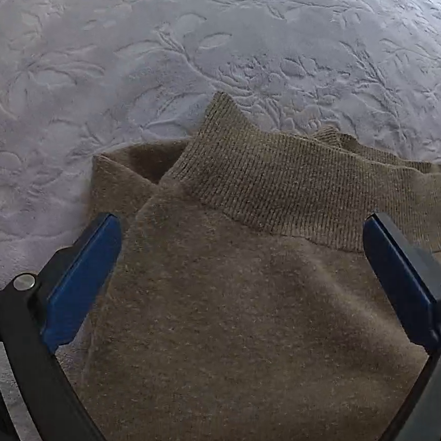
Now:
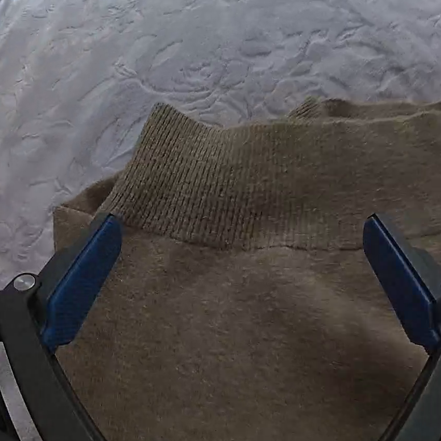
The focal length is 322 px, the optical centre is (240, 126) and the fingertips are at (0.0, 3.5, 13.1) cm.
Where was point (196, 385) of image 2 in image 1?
[234, 339]
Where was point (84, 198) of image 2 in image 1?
[126, 156]
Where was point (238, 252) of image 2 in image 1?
[267, 235]
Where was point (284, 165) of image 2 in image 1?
[310, 176]
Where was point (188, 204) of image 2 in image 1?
[238, 187]
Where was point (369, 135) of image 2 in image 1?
[369, 171]
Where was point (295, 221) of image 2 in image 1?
[310, 221]
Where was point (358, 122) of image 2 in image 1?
[363, 160]
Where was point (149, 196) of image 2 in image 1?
[209, 173]
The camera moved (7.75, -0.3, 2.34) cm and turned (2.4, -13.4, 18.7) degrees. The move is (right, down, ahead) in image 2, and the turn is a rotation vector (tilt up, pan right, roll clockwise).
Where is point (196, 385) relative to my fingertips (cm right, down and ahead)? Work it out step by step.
Match in image 1: (234, 339)
Lens distortion: too large to triangulate
Depth ~ 9.7 cm
Right of the camera ~ -1.8 cm
Down from the camera ~ 10.5 cm
Offset = (right, down, depth) - fingertips = (-1.8, 10.5, 9.7) - (0.0, 3.5, 13.1) = (-1.8, 7.0, -3.4) cm
Would the fingertips close on that exact spot? no
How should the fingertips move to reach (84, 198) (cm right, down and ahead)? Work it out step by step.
Match in image 1: (126, 156)
Lens distortion: too large to triangulate
Depth ~ 16.8 cm
Right of the camera ~ -9.0 cm
Down from the camera ~ 4.2 cm
Offset = (right, down, depth) - fingertips = (-9.0, 4.2, 16.8) - (0.0, 3.5, 13.1) = (-9.0, 0.7, 3.7) cm
Would the fingertips close on that exact spot? no
